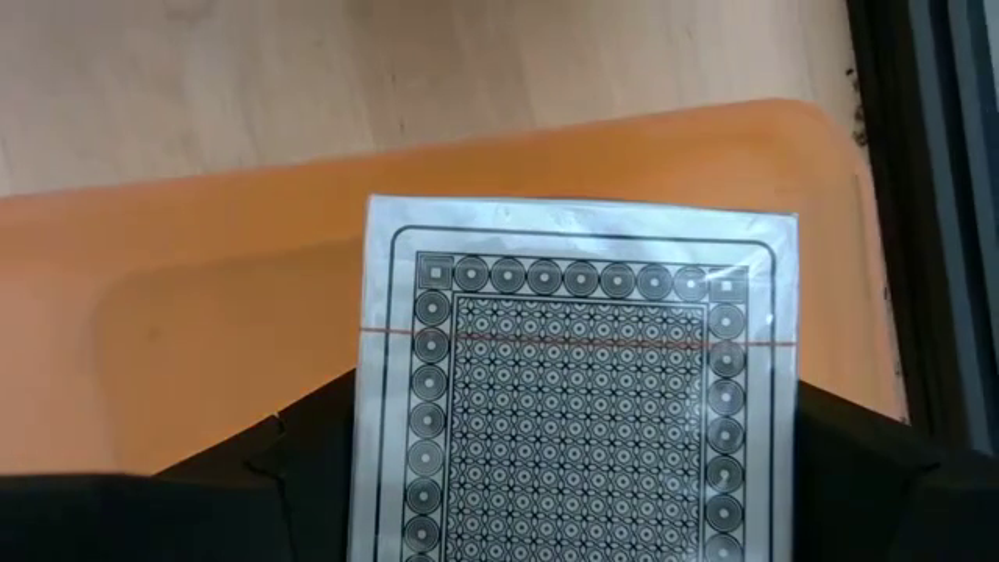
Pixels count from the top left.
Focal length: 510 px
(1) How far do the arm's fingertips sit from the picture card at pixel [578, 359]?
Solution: Close to 35 millimetres.
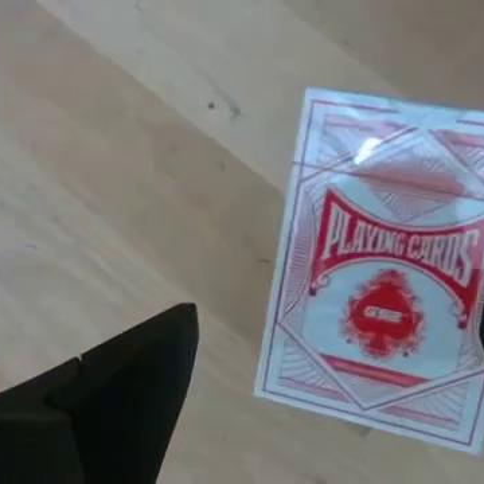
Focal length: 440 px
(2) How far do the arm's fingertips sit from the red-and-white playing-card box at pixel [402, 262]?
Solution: Close to 23 millimetres.
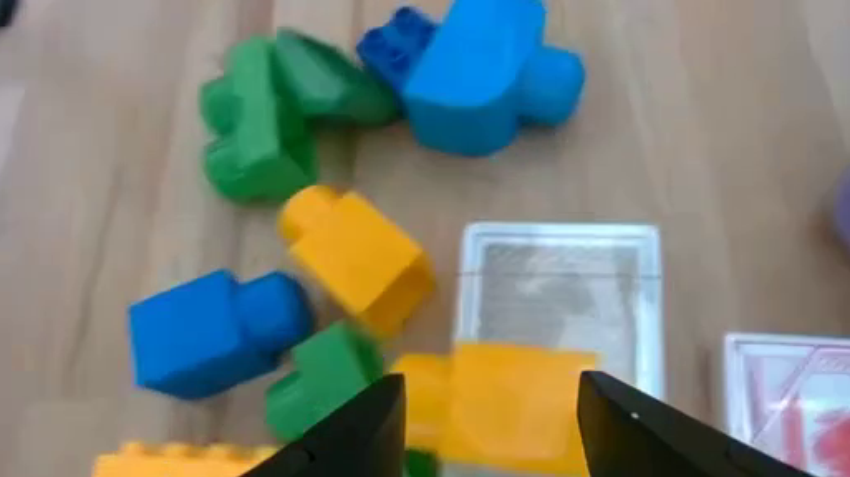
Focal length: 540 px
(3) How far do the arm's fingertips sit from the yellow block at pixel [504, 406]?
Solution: Close to 27 millimetres.
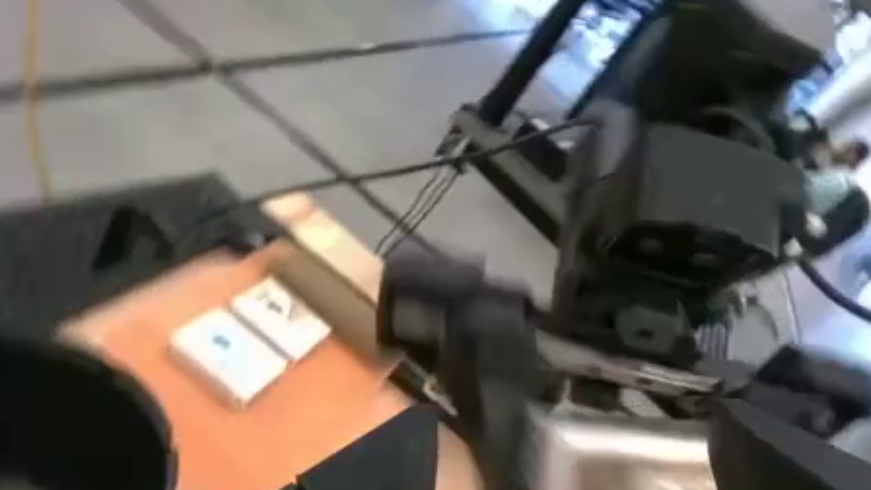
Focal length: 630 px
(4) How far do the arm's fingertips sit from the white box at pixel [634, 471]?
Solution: Close to 89 millimetres.
